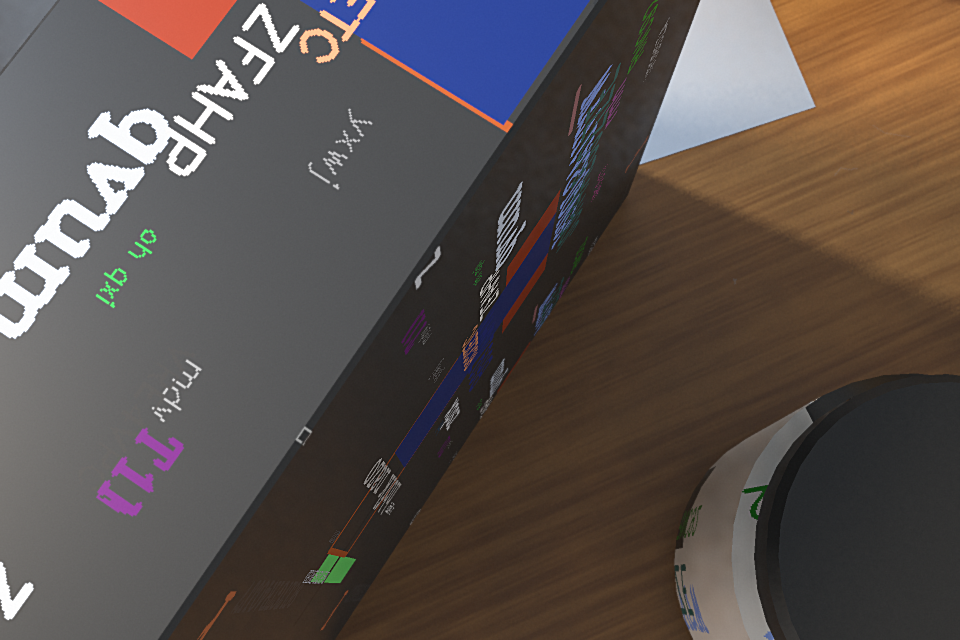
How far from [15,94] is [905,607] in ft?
0.611

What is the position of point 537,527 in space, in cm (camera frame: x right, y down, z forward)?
(1.6, 5.9, 34.5)

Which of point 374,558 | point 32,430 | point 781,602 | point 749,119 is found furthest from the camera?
point 749,119

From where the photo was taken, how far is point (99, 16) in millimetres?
152

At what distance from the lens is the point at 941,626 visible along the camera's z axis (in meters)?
0.237

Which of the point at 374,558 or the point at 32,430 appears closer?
the point at 32,430

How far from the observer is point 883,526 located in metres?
0.242

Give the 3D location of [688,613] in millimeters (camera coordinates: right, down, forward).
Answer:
(56, 78, 324)

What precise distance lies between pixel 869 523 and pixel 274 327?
0.147 m

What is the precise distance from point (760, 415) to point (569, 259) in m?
0.082

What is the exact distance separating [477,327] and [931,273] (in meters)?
0.192

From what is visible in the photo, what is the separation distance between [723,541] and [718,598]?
1.6cm

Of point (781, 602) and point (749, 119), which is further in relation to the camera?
point (749, 119)

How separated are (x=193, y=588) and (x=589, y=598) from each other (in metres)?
0.219

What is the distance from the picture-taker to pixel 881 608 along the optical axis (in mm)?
238

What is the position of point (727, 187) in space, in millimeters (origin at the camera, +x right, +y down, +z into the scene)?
(75, -40, 367)

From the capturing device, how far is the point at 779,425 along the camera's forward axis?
0.904 feet

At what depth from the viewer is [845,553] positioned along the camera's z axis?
0.240m

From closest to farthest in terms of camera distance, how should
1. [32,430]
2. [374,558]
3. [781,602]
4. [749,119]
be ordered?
[32,430] → [781,602] → [374,558] → [749,119]

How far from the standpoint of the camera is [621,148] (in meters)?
0.272

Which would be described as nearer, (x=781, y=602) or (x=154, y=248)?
(x=154, y=248)

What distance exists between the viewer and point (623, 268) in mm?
362

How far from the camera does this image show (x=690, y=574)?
31.2 centimetres
